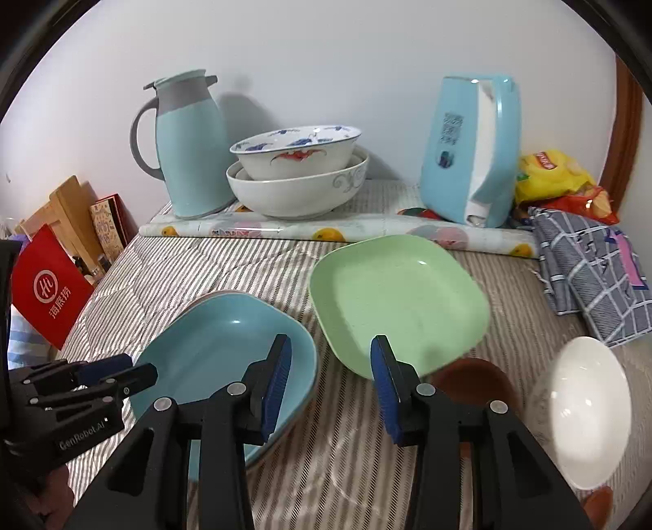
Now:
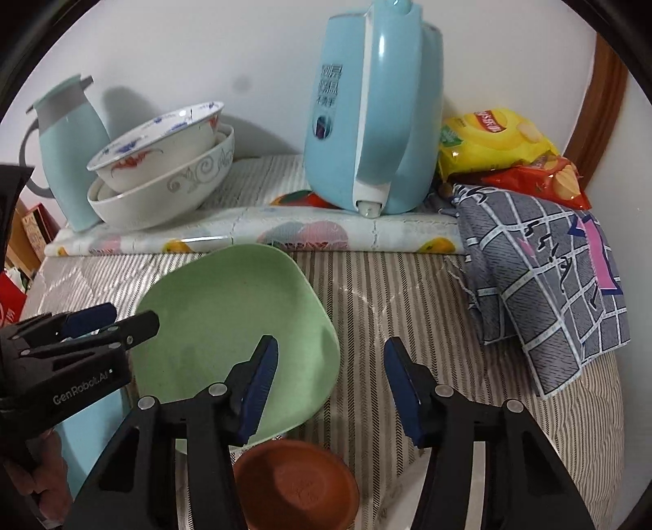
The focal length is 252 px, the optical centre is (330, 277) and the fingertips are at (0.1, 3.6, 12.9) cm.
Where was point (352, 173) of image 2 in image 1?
[466, 195]
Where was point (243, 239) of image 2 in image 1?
[394, 232]
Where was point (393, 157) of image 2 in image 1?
[503, 183]
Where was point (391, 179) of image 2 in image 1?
[493, 201]
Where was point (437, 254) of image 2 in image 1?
[520, 257]
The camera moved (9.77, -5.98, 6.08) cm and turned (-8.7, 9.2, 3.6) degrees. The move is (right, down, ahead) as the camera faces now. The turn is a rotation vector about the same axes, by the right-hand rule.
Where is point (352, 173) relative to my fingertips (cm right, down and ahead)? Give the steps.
In image 1: (466, 195)
Lens distortion: too large to triangulate
Estimated depth ≈ 20.8 cm
Right of the camera ≈ 2.0 cm
Down from the camera ≈ -9.2 cm
From the fingertips = (right, down, depth) - fingertips = (2.0, -9.2, 20.8) - (0.1, 3.6, 12.9) = (1.9, -12.8, 7.9) cm
Between the fingers? no
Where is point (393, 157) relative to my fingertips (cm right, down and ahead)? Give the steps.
In image 1: (503, 183)
Lens distortion: too large to triangulate
Estimated depth ≈ 14.8 cm
Right of the camera ≈ 4.2 cm
Down from the camera ≈ -7.9 cm
From the fingertips = (right, down, depth) - fingertips = (4.2, -7.9, 14.8) - (0.1, 3.6, 12.9) = (4.1, -11.5, 1.9) cm
Between the fingers? no
